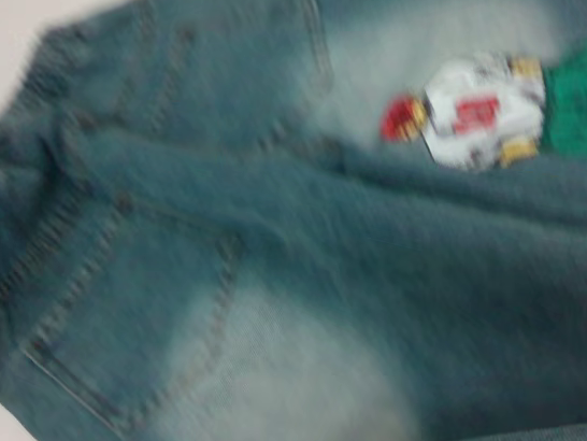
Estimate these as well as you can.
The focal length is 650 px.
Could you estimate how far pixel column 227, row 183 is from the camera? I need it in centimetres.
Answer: 34.9 centimetres, roughly.
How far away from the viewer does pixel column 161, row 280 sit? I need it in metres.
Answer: Maybe 0.365 metres.
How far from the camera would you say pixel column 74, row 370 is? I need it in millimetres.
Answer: The camera is 371 millimetres from pixel column 74, row 370.
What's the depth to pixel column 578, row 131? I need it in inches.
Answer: Pixel column 578, row 131 sits about 11.2 inches away.
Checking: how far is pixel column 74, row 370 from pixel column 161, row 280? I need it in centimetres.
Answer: Best guess: 7.2 centimetres.
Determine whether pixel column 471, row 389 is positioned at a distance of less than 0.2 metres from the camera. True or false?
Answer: False
